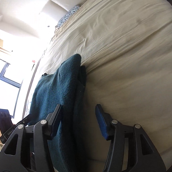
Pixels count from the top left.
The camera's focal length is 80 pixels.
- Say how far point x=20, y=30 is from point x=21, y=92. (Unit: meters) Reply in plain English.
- Somewhere around 1.84 m.
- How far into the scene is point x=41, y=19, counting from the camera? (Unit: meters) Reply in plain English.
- Looks like 1.28 m.
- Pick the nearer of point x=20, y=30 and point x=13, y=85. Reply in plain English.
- Point x=20, y=30, I think.
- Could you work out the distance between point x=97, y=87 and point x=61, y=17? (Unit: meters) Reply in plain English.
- roughly 1.87 m
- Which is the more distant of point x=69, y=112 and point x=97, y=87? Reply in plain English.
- Point x=97, y=87 is further.
